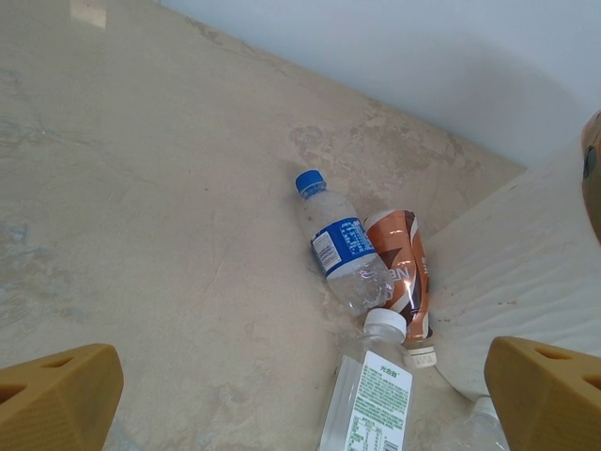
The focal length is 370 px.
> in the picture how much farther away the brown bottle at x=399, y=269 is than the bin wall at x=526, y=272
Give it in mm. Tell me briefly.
76 mm, approximately.
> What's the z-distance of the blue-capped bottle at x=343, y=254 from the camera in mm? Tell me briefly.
I'd say 349 mm.
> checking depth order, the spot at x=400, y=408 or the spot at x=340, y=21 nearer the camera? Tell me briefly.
The spot at x=400, y=408, by the look of it.
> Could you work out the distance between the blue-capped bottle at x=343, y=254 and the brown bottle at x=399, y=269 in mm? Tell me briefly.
Straight line: 69 mm.
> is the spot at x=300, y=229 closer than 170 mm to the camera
No.
